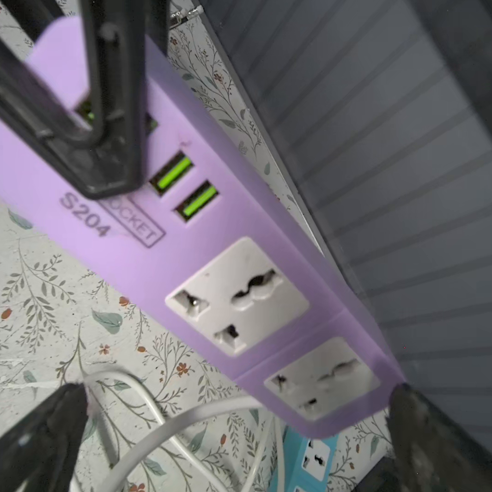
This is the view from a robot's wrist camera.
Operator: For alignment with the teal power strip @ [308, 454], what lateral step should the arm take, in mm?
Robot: right 75 millimetres
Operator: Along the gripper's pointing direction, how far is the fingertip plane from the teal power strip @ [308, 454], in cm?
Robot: 14.5 centimetres
